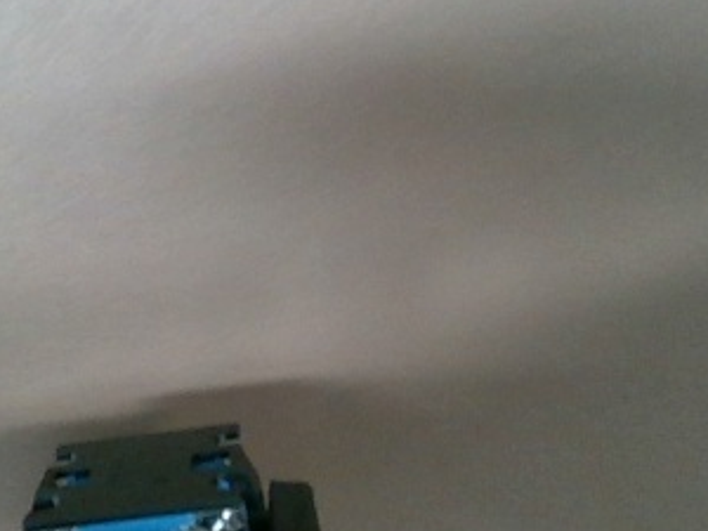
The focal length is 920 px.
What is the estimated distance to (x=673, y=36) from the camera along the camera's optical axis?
0.574 ft

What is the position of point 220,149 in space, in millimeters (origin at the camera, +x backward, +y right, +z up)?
(-177, -26, 23)

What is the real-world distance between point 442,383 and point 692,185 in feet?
0.200

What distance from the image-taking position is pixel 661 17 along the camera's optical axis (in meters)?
0.174

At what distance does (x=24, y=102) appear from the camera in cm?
17.3

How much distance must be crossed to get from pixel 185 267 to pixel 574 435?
0.085 meters

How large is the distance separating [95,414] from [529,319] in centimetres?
9.1

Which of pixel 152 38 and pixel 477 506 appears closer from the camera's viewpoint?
pixel 152 38

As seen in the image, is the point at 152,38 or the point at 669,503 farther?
the point at 669,503

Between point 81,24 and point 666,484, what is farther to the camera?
point 666,484

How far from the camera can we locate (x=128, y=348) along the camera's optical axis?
18.7 cm

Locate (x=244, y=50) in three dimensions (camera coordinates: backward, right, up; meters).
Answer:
(-0.173, -0.021, 0.041)

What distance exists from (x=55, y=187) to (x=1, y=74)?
2.5cm

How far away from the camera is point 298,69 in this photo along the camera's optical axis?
0.571 feet

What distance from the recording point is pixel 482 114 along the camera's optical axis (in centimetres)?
17.7

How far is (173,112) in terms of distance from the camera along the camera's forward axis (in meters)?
0.175

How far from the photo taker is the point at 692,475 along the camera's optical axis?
197 mm

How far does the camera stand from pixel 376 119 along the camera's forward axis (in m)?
0.177

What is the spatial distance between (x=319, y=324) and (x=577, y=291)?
51 mm

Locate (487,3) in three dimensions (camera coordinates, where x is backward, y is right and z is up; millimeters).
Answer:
(-172, 24, 49)

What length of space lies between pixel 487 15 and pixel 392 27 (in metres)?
0.017
